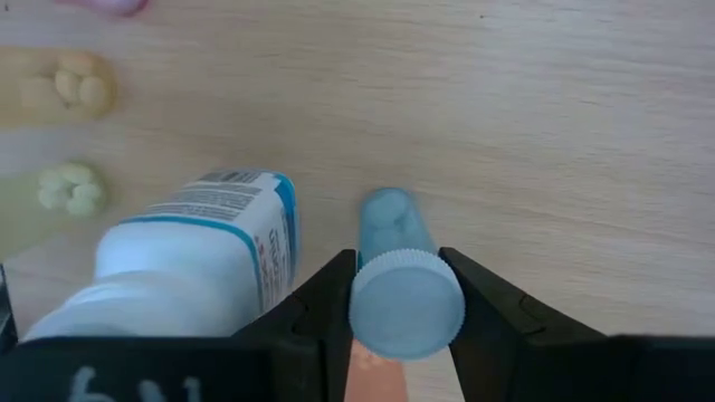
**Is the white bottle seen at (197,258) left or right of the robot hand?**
Left

